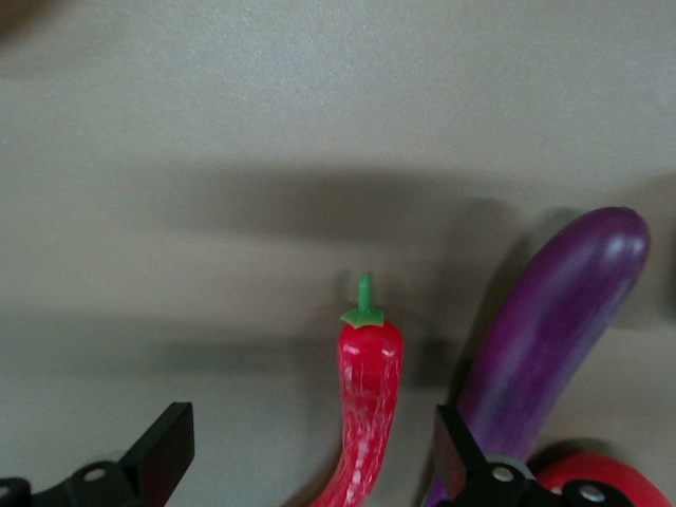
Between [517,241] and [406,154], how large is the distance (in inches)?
2.71

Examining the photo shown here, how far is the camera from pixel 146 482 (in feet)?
0.375

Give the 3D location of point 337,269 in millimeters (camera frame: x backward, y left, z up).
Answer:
(-193, 2, -6)

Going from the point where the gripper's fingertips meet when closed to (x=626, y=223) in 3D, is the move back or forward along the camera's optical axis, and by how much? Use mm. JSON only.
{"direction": "back", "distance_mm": 21}

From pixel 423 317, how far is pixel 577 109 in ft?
0.380

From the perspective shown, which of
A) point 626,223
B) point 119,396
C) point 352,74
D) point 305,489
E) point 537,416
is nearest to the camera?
point 626,223

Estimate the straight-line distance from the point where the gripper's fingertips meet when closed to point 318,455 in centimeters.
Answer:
7.9

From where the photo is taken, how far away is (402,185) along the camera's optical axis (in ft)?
0.597

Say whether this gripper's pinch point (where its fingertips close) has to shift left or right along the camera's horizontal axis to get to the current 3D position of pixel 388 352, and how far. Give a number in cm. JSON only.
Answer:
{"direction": "right", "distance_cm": 3.1}

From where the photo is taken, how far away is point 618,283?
14.9 centimetres

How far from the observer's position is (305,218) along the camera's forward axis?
0.185m

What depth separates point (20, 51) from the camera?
157 millimetres

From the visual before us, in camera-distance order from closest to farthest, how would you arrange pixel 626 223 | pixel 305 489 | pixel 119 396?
pixel 626 223 → pixel 119 396 → pixel 305 489

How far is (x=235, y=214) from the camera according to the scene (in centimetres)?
18.2

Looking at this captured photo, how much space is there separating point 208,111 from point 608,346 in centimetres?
23.0

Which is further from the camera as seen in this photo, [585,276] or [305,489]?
[305,489]

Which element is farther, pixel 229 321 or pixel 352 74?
pixel 229 321

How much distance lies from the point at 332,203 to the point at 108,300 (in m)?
0.115

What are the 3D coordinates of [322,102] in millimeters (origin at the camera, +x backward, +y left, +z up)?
(-169, 8, 64)

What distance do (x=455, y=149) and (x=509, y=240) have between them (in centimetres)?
5.2

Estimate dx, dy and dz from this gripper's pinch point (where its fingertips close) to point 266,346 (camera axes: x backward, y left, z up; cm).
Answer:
(-4.0, 2.7, 1.8)

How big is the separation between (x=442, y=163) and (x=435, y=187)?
11 millimetres

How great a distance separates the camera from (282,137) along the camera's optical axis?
173 mm

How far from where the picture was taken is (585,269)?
152mm

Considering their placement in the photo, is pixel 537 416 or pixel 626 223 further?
pixel 537 416

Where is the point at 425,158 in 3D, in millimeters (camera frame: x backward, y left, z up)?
(-179, -37, 43)

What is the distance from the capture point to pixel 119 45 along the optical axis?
6.24 inches
